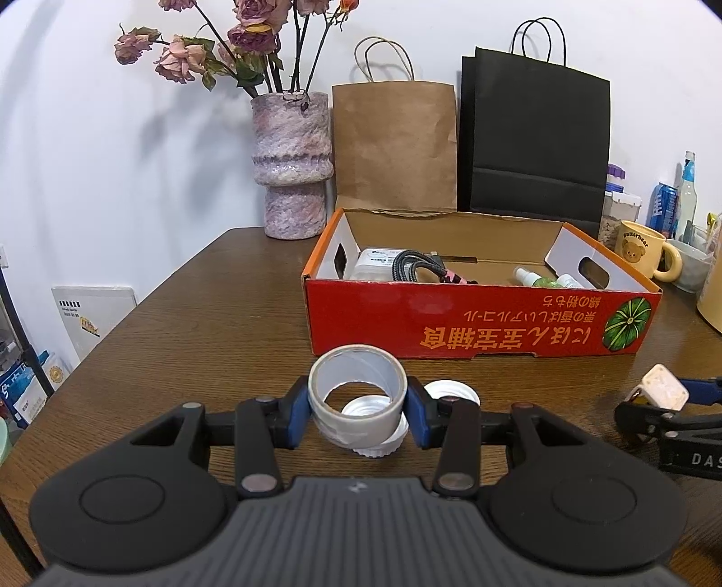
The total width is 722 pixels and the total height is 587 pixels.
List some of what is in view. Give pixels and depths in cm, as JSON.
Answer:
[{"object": "red cardboard box", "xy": [474, 325], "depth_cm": 24.8}, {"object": "wooden table", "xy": [203, 325], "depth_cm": 31.7}, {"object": "black paper bag", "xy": [534, 144], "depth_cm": 43.7}, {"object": "grey tape roll", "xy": [334, 427], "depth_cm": 12.6}, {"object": "brown paper bag", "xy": [395, 149], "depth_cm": 50.8}]

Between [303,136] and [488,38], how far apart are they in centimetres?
39.6

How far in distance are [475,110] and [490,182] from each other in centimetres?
11.6

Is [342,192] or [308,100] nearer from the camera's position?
[308,100]

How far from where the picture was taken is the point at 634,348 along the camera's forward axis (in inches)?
9.98

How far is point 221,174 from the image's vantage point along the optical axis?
60.9 cm

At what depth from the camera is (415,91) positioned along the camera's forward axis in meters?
0.467

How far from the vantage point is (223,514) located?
47mm

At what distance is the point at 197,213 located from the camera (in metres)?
0.651

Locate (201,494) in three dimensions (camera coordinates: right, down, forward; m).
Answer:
(-0.030, 0.037, 0.051)

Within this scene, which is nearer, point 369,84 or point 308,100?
point 308,100

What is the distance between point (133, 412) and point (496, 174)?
21.53 inches

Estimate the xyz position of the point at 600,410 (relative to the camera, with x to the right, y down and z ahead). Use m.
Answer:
(0.188, 0.085, 0.202)

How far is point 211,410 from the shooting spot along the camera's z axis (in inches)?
8.58

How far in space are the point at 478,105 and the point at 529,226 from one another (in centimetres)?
19.9

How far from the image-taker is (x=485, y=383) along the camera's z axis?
9.53 inches

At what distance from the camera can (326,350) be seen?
271 mm
